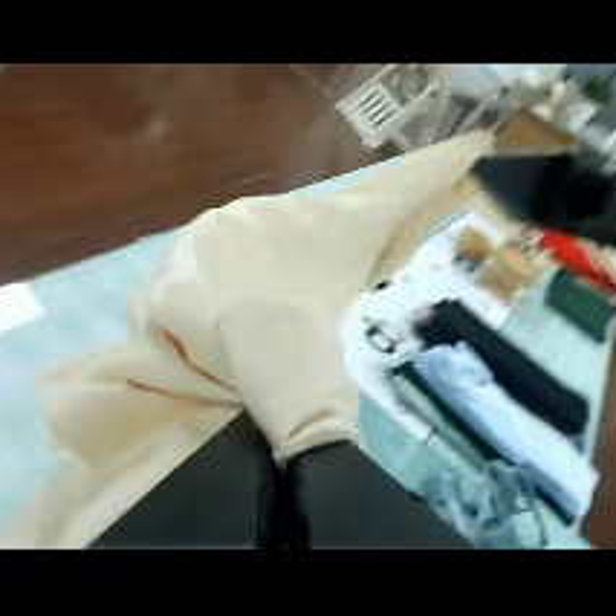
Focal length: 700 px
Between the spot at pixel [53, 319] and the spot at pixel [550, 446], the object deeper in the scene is the spot at pixel [550, 446].
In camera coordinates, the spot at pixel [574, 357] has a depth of 1539mm.
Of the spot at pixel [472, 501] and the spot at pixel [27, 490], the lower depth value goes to the spot at pixel [27, 490].
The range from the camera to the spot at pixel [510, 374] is 1272mm.
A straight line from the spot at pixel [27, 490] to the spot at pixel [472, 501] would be 594mm long.
